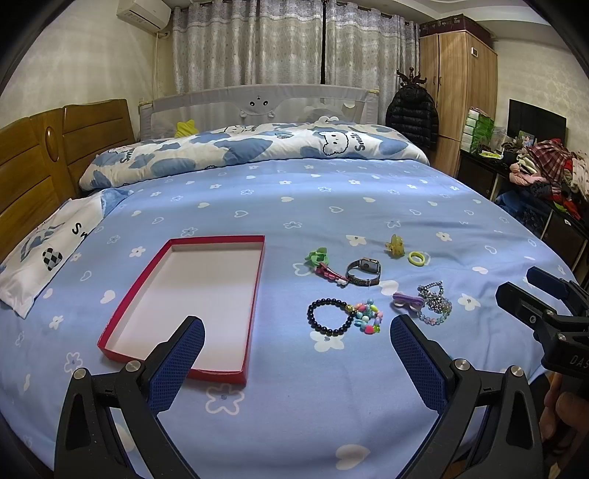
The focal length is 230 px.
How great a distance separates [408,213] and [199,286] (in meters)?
0.57

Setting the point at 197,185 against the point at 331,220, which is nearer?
the point at 331,220

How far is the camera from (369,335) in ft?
0.89

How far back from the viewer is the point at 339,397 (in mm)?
200

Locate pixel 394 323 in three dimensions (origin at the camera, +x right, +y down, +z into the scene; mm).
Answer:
(49, 36, 104)

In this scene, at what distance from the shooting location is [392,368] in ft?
0.74

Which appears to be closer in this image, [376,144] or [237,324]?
[237,324]

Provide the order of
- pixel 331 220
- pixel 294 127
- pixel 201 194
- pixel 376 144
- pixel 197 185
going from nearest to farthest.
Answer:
pixel 331 220, pixel 201 194, pixel 197 185, pixel 376 144, pixel 294 127

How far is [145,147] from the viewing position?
0.95 meters

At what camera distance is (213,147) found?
37.89 inches

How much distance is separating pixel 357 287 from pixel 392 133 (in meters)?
1.42

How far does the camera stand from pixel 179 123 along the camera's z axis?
1.36m

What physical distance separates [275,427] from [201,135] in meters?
1.34

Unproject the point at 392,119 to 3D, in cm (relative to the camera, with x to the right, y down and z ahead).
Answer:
(103.0, -144.0, 203.7)

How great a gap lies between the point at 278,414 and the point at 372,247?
35.8 cm

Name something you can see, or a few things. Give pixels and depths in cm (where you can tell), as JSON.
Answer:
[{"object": "tangled silver chain", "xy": [434, 300]}, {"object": "blue bedsheet", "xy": [295, 206], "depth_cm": 60.4}, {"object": "multicolored bead bracelet", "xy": [366, 318]}, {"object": "purple hair tie", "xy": [405, 300]}, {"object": "red tray", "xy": [251, 294]}]

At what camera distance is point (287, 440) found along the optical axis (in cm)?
16.2

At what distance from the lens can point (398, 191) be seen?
2.417ft
